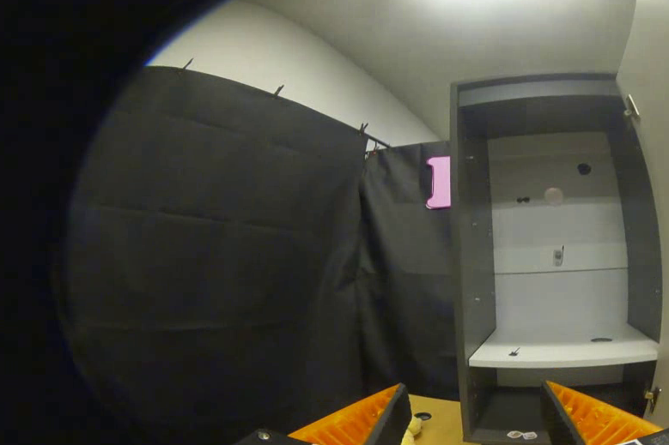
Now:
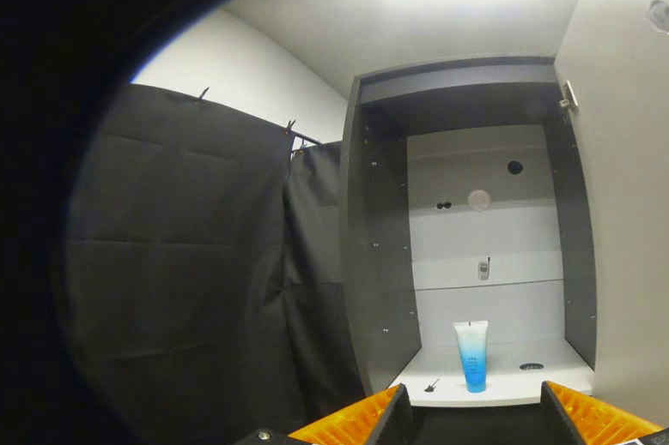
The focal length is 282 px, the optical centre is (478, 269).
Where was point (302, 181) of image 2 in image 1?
[378, 179]
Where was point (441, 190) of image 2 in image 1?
[520, 187]
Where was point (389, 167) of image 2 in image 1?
[478, 164]
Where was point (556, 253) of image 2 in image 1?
[620, 244]
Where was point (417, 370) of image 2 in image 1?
[497, 343]
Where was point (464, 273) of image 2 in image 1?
[540, 259]
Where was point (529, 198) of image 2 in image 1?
[597, 196]
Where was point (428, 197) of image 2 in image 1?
[508, 193]
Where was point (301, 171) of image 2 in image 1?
[376, 170]
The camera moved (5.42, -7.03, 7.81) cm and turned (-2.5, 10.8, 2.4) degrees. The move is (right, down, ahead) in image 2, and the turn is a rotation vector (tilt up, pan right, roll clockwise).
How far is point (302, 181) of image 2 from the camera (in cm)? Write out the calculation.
In image 1: (378, 179)
Lens distortion: too large to triangulate
Estimated depth ~ 99.3 cm
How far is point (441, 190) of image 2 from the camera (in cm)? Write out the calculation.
In image 1: (520, 187)
Lens distortion: too large to triangulate
Estimated depth ~ 63.9 cm
